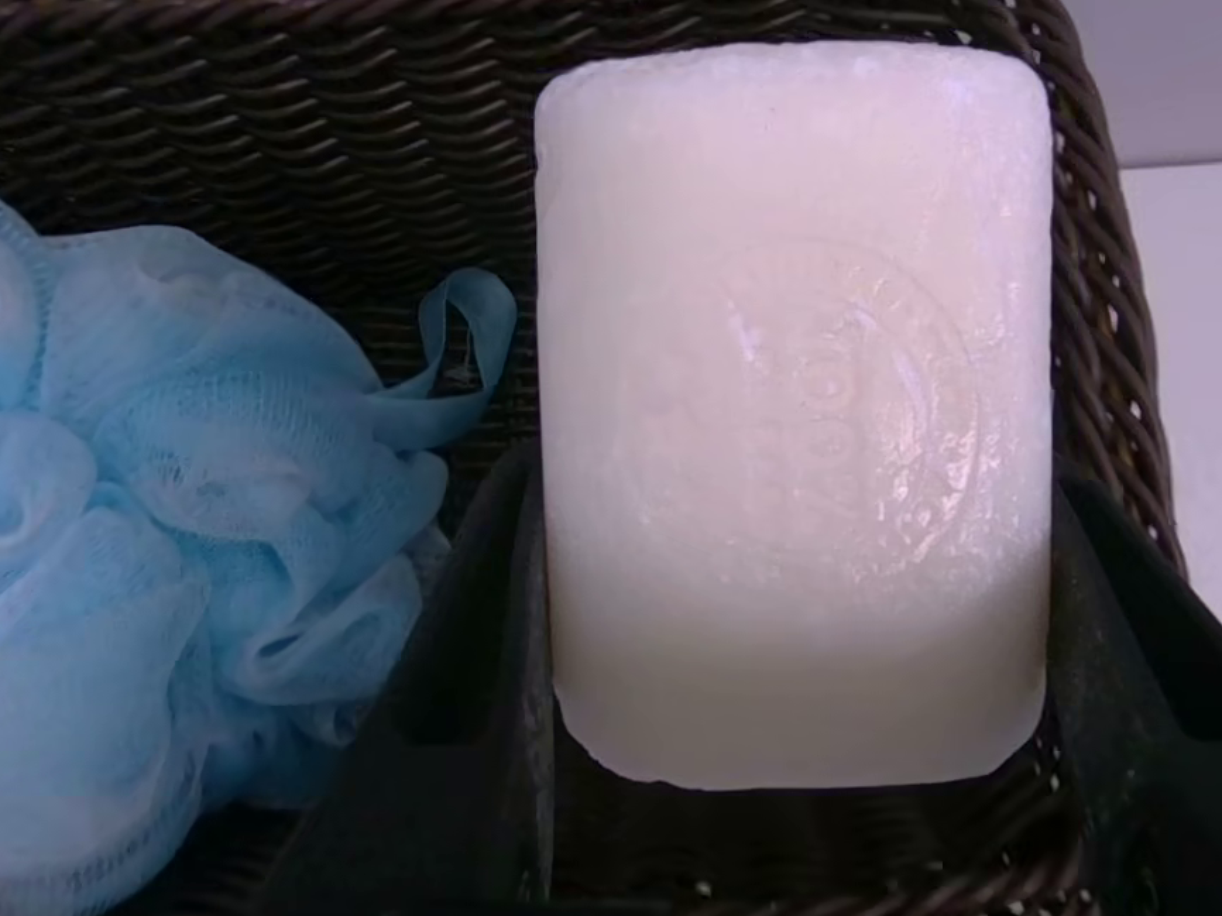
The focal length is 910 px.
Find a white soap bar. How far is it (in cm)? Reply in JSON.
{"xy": [795, 189], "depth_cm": 10.1}
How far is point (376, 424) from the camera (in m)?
0.197
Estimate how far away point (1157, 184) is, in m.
0.289
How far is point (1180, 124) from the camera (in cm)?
27.0
